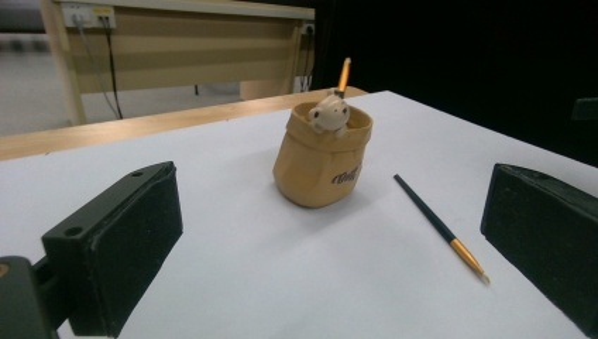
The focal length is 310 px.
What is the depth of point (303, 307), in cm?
19.4
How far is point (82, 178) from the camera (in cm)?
27.1
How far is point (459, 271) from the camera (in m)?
0.24
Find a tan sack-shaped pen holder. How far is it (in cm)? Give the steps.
Position in the image: (316, 171)
Edge pixels: (283, 142), (359, 166)
Apparent span = √((359 − 283)² + (166 − 142)²) = 80 px
Physical span ≈ 7.2 cm
Distance from the camera = focal length × physical span / apparent span = 310 × 7.2 / 80 = 27.9 cm
